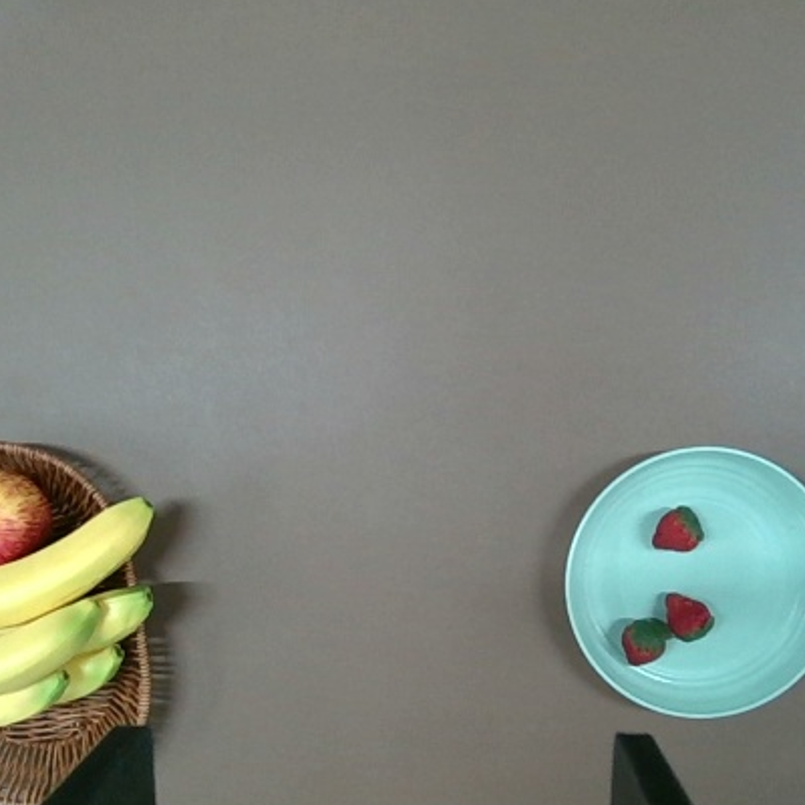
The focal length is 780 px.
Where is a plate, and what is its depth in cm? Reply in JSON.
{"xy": [779, 574], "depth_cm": 57.6}
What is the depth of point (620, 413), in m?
0.58
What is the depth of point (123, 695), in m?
0.59
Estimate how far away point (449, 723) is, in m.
0.60
